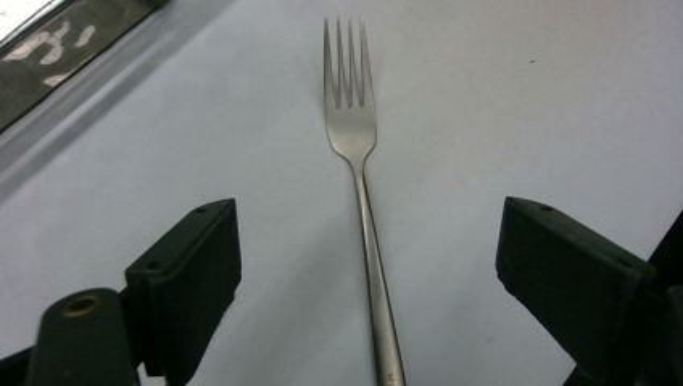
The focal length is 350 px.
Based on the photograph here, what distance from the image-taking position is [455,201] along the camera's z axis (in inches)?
6.45

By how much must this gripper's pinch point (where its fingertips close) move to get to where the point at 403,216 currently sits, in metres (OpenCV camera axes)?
(0.019, 0.004, 0.049)

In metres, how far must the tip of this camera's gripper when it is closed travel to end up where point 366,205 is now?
0.048

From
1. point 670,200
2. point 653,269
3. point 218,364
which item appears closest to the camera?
point 653,269

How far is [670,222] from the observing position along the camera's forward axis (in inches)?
6.60

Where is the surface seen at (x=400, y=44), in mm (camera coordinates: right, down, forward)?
(31, -77, 179)

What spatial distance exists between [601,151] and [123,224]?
9.07 inches

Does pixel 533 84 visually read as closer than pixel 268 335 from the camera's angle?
No

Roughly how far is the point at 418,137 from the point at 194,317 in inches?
5.12

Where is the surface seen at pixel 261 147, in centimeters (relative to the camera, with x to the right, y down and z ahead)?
(-3.7, -2.1, 16.4)

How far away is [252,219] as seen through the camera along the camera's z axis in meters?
0.157

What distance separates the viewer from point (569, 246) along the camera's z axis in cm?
7.3

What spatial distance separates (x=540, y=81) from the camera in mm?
179

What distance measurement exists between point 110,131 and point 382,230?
0.135 meters

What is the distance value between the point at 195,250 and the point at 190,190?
9.5 cm

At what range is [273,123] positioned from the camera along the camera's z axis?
167 mm

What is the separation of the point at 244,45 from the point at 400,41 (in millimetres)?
80

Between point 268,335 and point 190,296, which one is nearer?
point 190,296

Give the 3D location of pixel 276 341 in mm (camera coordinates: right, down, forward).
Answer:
(-27, 63, 147)

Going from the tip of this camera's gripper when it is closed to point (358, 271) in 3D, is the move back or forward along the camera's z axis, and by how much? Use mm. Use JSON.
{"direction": "forward", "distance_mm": 43}

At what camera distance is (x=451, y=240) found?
6.30 inches

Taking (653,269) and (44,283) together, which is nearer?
(653,269)

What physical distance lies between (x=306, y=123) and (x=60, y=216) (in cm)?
11.8

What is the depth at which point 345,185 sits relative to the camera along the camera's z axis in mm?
163

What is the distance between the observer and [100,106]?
0.164m

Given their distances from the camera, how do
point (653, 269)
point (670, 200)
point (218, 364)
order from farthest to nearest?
1. point (670, 200)
2. point (218, 364)
3. point (653, 269)

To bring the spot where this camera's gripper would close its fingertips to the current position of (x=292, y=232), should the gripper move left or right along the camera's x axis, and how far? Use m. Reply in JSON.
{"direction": "left", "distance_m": 0.032}
